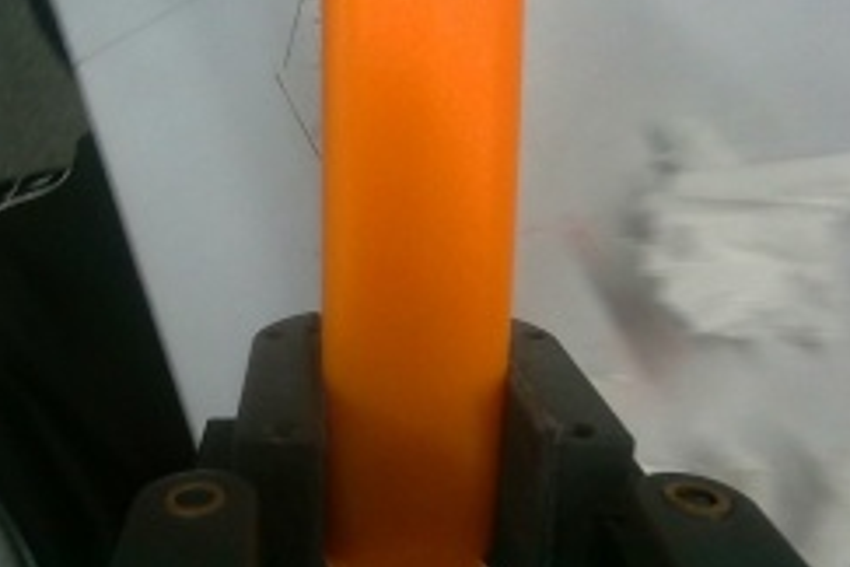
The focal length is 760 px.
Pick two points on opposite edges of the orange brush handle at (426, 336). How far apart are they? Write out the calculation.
Physical size: about 2.1 cm
Endpoints: (323, 336), (505, 336)
Size in pixels = 505 - 323 = 182 px
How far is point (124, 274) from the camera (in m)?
0.297
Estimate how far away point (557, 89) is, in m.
0.192
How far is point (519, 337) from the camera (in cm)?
10.2
